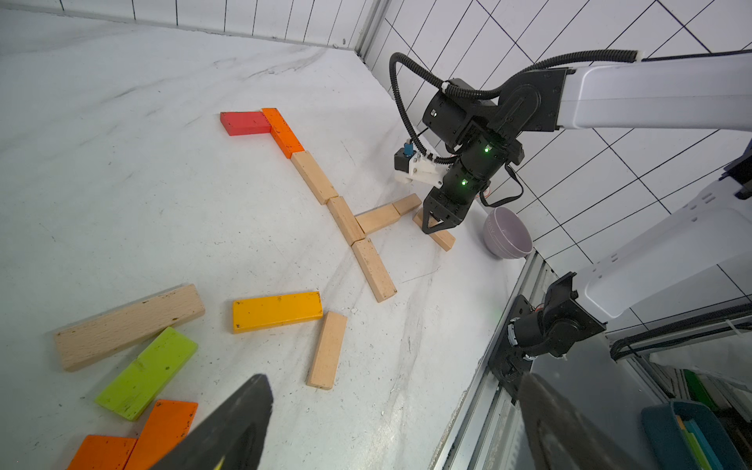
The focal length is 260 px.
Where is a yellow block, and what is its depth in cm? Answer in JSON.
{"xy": [276, 311], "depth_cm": 28.3}
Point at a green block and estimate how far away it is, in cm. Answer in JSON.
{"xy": [148, 372], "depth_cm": 21.3}
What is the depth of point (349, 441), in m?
0.272
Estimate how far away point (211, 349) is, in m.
0.250
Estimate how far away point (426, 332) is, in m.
0.391
